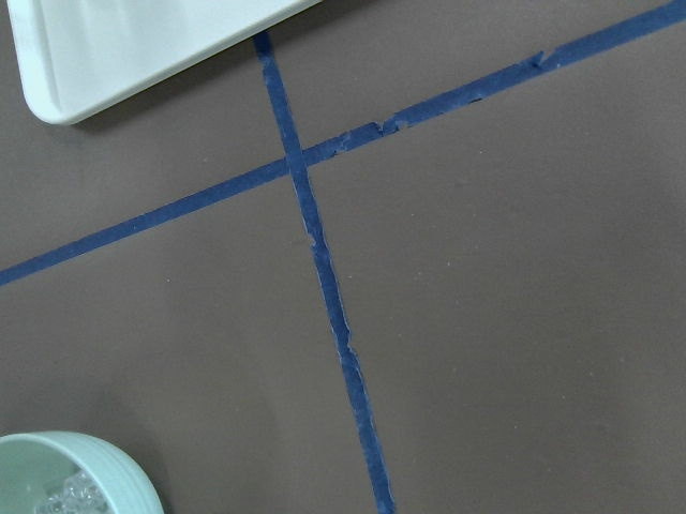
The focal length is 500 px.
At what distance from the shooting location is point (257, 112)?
28.5cm

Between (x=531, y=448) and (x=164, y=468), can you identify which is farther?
(x=164, y=468)

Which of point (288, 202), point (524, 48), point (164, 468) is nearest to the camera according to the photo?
point (524, 48)

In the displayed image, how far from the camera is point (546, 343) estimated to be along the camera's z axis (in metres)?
0.231

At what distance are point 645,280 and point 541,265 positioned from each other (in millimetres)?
43

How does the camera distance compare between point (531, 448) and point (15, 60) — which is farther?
point (15, 60)

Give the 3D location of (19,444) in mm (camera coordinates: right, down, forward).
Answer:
(-175, 102, 266)

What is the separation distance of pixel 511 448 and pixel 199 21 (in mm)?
291

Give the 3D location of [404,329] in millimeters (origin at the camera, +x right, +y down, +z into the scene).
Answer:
(31, 38, 253)

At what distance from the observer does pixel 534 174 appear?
235mm

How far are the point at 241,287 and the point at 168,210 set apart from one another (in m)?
0.069

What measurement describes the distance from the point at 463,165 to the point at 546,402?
11.9 centimetres

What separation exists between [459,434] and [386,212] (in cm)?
11.6

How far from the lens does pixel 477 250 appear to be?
0.242 m

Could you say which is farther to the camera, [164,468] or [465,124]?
[164,468]

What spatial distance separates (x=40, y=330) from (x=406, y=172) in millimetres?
269

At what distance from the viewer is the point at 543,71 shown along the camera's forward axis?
235 mm

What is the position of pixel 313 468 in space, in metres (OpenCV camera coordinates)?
(-0.017, 0.115, 0.267)

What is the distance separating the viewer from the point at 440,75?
0.251 m

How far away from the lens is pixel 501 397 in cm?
23.7

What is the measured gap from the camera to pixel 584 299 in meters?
0.226

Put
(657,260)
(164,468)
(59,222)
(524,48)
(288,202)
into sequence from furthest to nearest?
(59,222), (164,468), (288,202), (524,48), (657,260)

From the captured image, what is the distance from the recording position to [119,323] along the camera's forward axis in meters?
0.314
